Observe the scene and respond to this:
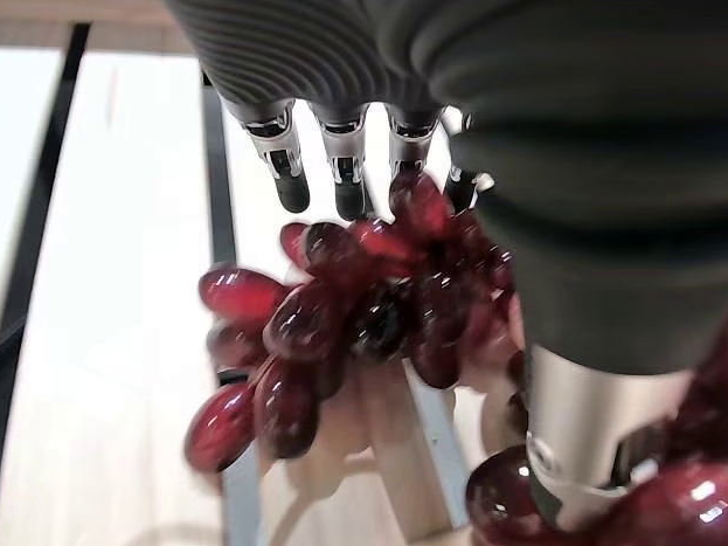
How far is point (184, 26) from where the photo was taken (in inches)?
2.89

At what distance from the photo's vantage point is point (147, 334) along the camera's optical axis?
13.7 centimetres

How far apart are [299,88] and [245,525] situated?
12.3 cm

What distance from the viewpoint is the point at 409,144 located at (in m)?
0.141

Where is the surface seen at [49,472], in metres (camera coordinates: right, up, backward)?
(-0.092, -0.059, -0.106)

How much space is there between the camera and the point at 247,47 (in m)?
0.073

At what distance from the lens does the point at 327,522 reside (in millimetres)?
111

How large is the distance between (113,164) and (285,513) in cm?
17.1

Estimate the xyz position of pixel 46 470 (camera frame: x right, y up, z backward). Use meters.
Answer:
(-0.093, -0.058, -0.106)

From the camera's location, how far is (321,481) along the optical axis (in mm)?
117

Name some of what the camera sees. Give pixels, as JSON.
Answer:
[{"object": "red grapes", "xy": [344, 323]}]

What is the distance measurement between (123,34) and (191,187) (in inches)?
5.31

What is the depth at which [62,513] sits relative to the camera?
0.333 feet

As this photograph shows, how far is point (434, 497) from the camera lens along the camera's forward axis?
117 mm

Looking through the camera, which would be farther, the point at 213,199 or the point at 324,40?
the point at 213,199

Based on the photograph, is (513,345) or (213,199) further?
(213,199)

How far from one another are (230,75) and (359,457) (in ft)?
0.380

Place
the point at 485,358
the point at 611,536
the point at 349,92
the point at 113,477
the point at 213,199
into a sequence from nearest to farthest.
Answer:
the point at 611,536 < the point at 349,92 < the point at 113,477 < the point at 485,358 < the point at 213,199
